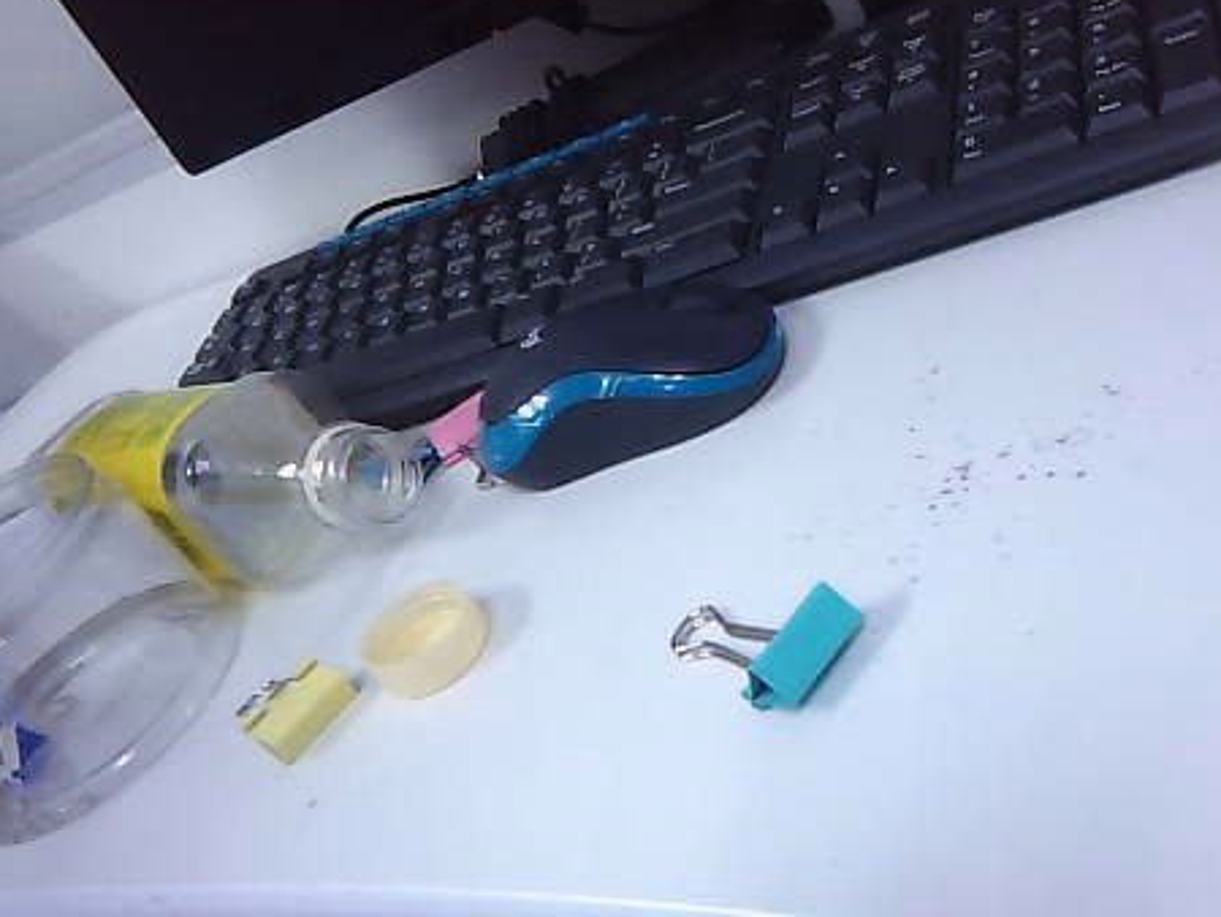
Input: To pick up the pale yellow disc, how wide is it across?
Output: 33mm
Input: Can you measure the pale yellow disc at (430, 636) to the teal clip at (796, 647)?
Output: 115mm
Input: Camera distance of the blue mouse?
Output: 342mm
Input: From the camera, how far is the teal clip?
Output: 246mm
Input: The box — depth?
Output: 333mm
